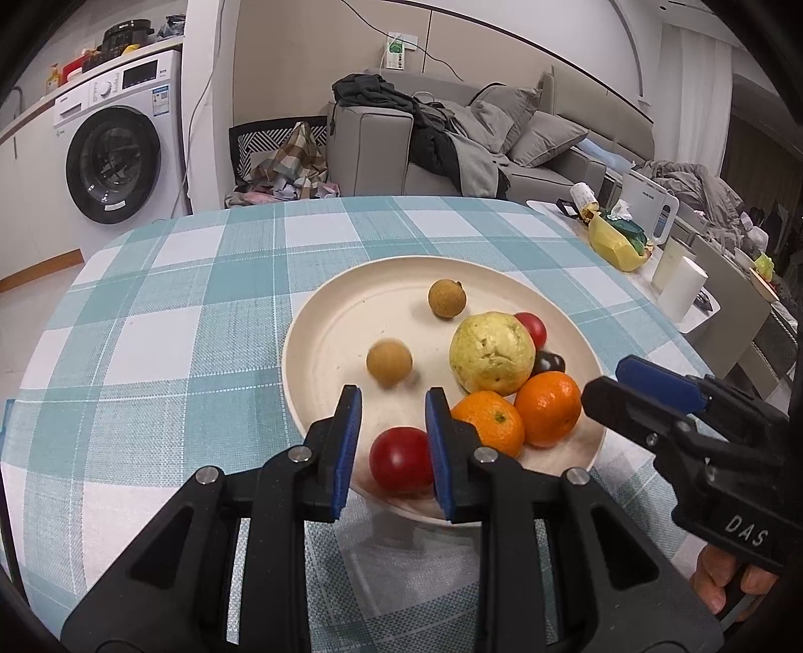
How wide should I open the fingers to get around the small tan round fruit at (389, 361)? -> 2.9 cm.
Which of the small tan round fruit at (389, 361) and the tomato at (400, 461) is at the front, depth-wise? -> The tomato.
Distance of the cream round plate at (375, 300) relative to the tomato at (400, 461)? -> 16.1 cm.
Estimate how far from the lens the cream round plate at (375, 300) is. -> 27.5 cm.
